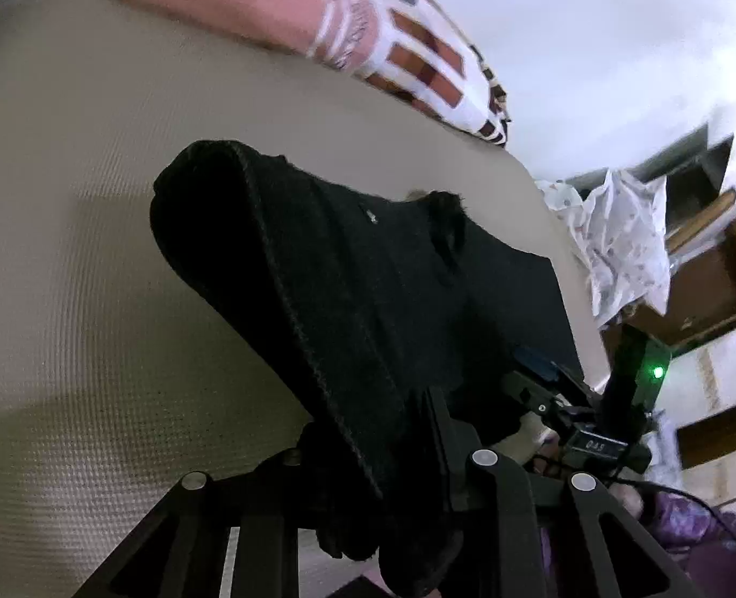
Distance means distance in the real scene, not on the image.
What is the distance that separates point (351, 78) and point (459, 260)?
0.293 m

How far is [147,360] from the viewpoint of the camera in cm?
14.5

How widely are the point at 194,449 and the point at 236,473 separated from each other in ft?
0.086

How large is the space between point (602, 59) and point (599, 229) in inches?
26.13

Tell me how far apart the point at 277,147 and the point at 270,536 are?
10.89 inches

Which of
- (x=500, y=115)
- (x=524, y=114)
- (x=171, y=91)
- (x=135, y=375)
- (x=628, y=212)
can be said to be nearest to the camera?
(x=135, y=375)

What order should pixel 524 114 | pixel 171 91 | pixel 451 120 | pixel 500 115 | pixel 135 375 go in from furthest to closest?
pixel 524 114
pixel 500 115
pixel 451 120
pixel 171 91
pixel 135 375

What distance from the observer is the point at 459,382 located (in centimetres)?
25.8

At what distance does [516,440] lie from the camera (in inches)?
11.32

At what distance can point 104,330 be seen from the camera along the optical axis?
134mm

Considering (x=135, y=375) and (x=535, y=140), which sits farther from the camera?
(x=535, y=140)

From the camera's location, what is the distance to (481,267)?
0.339 meters

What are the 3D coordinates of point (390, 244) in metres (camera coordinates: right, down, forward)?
(0.017, -0.042, 0.250)

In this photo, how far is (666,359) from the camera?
17.4cm

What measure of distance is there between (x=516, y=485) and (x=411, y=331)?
164 millimetres

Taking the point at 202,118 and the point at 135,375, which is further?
the point at 202,118

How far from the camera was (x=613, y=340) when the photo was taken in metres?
2.844

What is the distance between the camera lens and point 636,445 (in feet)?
0.604

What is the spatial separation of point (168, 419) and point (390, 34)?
0.459 m

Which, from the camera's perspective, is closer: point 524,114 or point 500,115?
point 500,115

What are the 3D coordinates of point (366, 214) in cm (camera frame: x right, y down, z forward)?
(-0.1, -6.4, 24.7)

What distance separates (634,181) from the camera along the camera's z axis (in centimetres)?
98.4

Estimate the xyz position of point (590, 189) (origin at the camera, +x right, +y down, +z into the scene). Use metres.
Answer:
(0.916, -0.465, 1.093)
